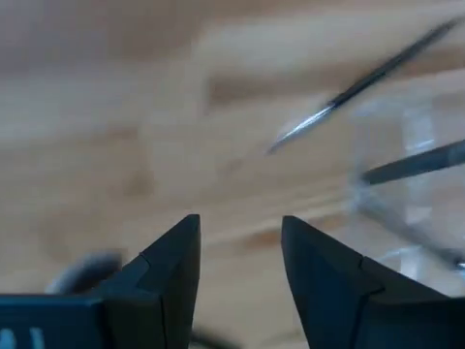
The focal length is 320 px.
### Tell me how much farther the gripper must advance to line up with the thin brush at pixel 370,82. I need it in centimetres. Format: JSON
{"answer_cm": 11.0}

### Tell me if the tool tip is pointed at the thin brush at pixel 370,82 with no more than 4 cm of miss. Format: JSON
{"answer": false}

